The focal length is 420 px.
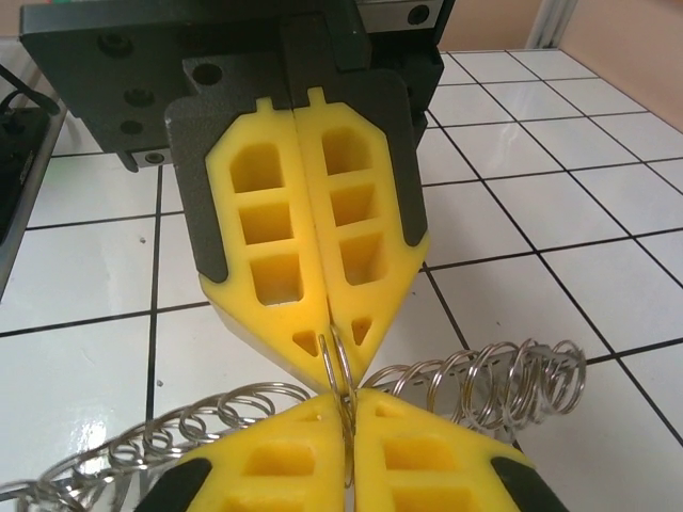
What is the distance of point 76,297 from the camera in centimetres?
28.8

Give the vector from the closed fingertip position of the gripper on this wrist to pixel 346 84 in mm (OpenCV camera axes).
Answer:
(-1, -74, 1)

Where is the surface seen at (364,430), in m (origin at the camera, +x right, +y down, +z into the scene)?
(0.004, 0.029, 0.072)

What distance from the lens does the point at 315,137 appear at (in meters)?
0.091

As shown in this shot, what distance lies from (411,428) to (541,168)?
43.3cm

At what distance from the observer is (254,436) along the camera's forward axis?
0.071 metres

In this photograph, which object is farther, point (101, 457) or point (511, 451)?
point (101, 457)

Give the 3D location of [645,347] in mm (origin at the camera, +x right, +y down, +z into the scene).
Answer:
(214, 61, 293)

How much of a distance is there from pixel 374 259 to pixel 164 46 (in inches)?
2.65

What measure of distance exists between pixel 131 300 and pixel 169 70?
0.229 meters

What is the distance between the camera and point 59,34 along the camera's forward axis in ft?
0.281

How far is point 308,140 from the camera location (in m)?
0.091

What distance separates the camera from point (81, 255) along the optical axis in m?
0.313

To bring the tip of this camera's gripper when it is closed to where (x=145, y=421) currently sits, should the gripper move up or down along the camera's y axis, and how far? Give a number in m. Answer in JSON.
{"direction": "down", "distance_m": 0.055}

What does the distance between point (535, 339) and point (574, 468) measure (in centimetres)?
8.4

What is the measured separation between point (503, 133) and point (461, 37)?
12.40 inches

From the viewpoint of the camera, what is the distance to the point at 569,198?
0.405 metres

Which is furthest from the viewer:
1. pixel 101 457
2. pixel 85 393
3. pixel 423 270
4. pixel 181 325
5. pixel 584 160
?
pixel 584 160

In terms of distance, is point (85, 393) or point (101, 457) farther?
point (85, 393)

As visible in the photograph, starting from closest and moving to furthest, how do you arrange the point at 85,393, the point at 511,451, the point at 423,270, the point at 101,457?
the point at 511,451 → the point at 101,457 → the point at 85,393 → the point at 423,270

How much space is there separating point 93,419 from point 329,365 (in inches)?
8.24

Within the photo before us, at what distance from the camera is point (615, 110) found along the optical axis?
0.541 metres

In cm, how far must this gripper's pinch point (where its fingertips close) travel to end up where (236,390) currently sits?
15.3

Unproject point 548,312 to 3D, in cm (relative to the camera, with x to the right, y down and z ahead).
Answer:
(15.2, 3.8, 30.8)

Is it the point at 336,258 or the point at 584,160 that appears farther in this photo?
the point at 584,160

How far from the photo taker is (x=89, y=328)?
272 millimetres

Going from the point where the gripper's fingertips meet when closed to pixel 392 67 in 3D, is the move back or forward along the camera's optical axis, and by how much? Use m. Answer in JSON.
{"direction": "forward", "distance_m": 0.037}
